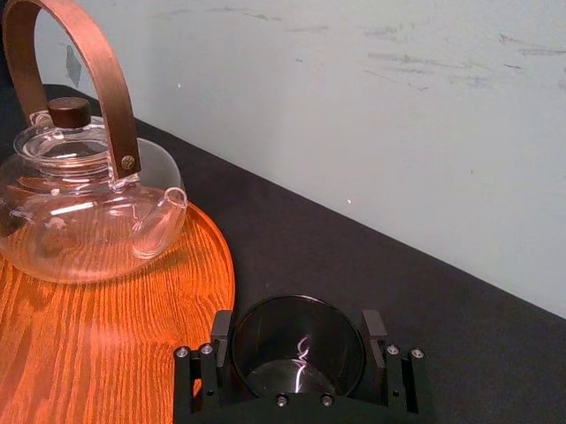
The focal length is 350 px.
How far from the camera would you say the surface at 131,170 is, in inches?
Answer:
About 9.4 inches.
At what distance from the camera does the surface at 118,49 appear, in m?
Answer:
About 0.566 meters.
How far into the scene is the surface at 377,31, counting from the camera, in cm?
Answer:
About 29.6 centimeters.
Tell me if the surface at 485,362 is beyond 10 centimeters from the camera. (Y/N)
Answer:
Y.
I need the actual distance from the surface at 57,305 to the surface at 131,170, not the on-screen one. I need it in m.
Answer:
About 0.112 meters.
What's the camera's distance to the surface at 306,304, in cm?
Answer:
About 19.6 centimeters.
